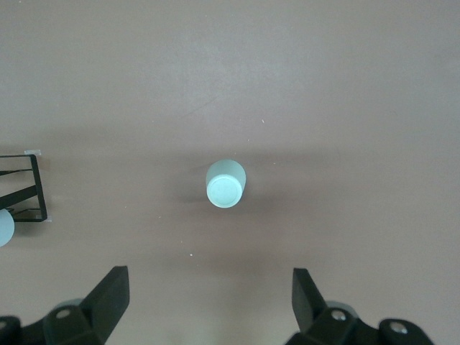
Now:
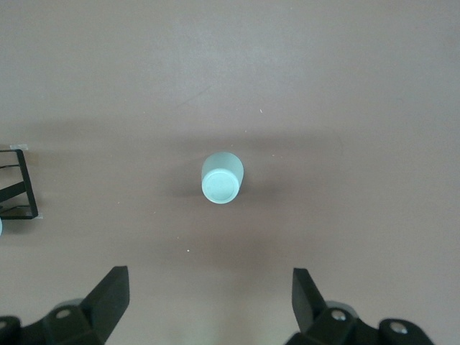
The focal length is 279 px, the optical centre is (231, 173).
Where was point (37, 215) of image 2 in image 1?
[46, 218]
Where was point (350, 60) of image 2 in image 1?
[346, 75]
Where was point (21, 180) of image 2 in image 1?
[33, 183]
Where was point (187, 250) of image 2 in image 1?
[190, 254]
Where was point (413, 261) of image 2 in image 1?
[409, 268]
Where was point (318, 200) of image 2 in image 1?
[317, 207]
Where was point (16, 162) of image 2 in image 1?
[30, 167]
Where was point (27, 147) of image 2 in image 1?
[40, 153]
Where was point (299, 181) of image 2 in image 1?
[299, 188]
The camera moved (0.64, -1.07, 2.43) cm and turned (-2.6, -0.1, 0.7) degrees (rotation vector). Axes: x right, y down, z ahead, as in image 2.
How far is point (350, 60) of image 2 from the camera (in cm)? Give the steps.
Same point in image 1: (346, 75)
Lens distortion: small
Corrected for the turn = (346, 75) rotated by (2.6, 0.1, -0.7) degrees = (347, 59)
Disparity in x = 347 - 350 = -3 px, too small to triangulate
Depth by eye ≈ 44.7 cm
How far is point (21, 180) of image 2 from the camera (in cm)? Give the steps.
Same point in image 1: (33, 183)
Lens distortion: small
Corrected for the turn = (33, 183) rotated by (2.6, 0.1, -0.7) degrees = (34, 173)
Disparity in x = 34 - 21 = 13 px
Pixels from centre = 34 - 231 = -197 px
Depth = (focal length * move right - pixels from centre * move ahead) / disparity = (279 * 0.64 - (-197) * 2.43) / 13 = (178.56 - (-478.71)) / 13 = 657.27 / 13 = 50.6 cm
